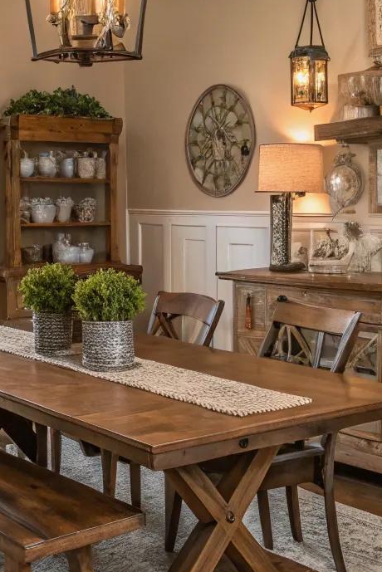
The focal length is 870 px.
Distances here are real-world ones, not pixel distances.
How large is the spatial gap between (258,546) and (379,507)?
3.84 ft

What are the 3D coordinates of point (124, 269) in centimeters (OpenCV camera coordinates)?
(-43, -11, 573)

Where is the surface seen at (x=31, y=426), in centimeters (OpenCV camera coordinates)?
(-67, 59, 372)

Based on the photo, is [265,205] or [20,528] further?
[265,205]

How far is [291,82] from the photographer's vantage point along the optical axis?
15.2ft

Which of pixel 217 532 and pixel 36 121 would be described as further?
pixel 36 121

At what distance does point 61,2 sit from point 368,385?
1.48 meters

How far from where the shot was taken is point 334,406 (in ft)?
7.74

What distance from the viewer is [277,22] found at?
15.9ft

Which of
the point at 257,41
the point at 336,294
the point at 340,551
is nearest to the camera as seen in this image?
the point at 340,551

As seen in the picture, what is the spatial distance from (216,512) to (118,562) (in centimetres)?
74

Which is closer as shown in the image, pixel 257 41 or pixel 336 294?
pixel 336 294

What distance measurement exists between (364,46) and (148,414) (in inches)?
110

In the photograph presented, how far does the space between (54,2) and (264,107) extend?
8.20ft

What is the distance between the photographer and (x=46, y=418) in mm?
2301

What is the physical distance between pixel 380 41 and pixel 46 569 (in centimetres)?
288

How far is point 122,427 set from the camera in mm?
2114

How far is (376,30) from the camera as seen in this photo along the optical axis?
428 centimetres

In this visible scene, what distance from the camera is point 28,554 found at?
2.12 meters

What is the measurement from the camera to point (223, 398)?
2398 mm

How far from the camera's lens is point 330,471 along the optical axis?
2.95 m

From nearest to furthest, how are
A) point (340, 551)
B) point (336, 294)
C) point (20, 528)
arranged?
point (20, 528) → point (340, 551) → point (336, 294)

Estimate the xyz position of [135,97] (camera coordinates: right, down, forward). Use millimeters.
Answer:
(-387, -1322, 6056)
